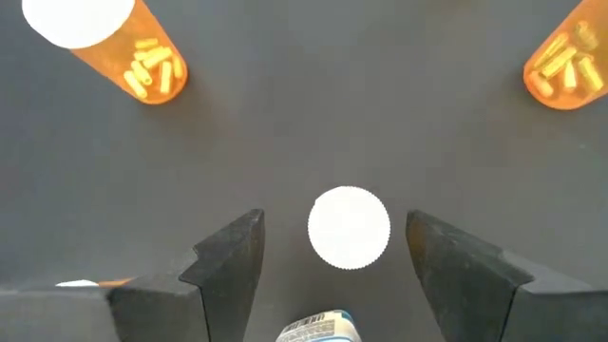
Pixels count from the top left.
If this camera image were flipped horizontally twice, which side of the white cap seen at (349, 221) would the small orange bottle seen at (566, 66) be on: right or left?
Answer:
right
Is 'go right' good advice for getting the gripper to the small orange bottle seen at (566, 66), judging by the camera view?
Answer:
yes
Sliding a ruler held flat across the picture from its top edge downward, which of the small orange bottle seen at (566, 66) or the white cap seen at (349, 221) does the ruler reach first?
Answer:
the small orange bottle
